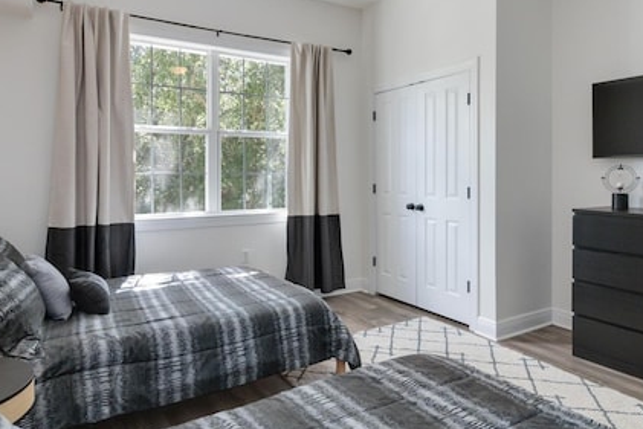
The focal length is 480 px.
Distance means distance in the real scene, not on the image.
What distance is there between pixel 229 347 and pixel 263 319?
0.76ft

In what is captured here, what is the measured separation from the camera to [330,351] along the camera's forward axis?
9.00 ft

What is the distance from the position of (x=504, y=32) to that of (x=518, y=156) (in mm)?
940

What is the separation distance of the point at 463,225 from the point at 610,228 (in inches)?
42.5

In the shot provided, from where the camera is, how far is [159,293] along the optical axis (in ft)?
9.61

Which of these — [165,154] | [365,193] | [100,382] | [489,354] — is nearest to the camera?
[100,382]

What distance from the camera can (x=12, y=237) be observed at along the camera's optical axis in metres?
3.37

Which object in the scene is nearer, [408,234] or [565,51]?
[565,51]

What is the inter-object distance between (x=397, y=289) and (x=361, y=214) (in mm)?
868

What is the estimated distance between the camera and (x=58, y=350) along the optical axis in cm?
209

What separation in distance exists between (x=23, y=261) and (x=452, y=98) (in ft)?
10.7

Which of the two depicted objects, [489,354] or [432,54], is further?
[432,54]

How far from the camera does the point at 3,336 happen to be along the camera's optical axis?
1.95 meters

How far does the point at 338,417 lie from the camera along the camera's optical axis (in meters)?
1.44

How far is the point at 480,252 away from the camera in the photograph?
3759 millimetres

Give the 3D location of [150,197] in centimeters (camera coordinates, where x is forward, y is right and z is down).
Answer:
(391, -141, -14)

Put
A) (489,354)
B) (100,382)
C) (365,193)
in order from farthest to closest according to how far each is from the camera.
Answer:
(365,193) → (489,354) → (100,382)

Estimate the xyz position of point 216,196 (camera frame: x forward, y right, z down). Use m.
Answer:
(4.17, -0.92, -0.16)

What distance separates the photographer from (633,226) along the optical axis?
2951 millimetres

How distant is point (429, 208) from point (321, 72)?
5.39 feet

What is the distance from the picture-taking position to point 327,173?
4579 mm

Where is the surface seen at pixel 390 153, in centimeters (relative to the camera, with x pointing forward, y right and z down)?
(462, 67, -60)

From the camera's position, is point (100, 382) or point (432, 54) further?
point (432, 54)
